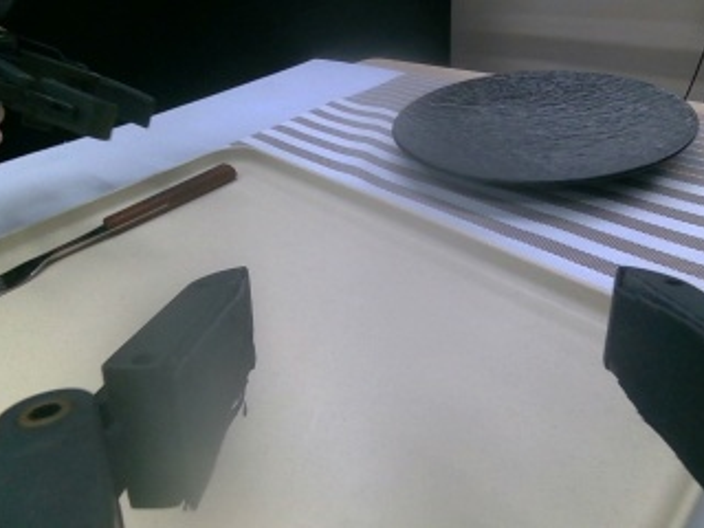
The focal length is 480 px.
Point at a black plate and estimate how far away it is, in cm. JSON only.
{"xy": [529, 126], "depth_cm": 36.6}
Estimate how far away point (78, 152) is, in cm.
46.4
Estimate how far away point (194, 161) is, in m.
0.38
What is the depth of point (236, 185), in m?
0.36
